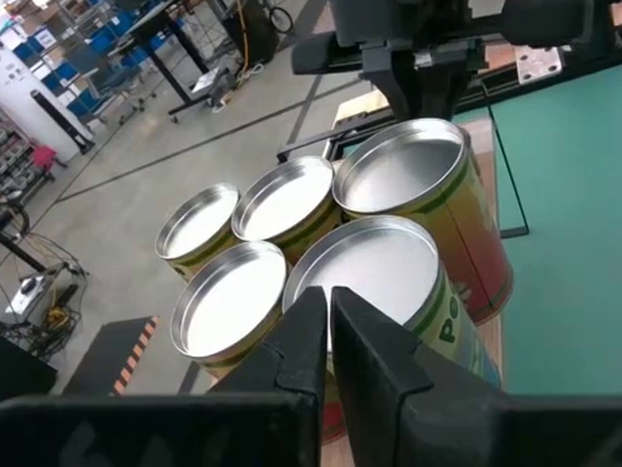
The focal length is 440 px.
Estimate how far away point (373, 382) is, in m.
0.069
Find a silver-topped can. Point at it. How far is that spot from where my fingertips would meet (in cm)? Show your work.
Where the fingertips would meet: at (328, 305), depth ≈ 11.0 cm
Silver-topped can: at (195, 237), depth ≈ 27.7 cm
Ahead = object depth - fingertip depth = 27.7 - 11.0 = 16.7 cm
Right of the fingertips ≈ -6.8 cm
Down from the fingertips ≈ -1.4 cm
Straight-line distance = √(ahead² + right² + down²) = √(16.7² + (-6.8)² + (-1.4)²) = 18.1 cm
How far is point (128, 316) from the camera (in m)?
2.401
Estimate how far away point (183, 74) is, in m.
4.993
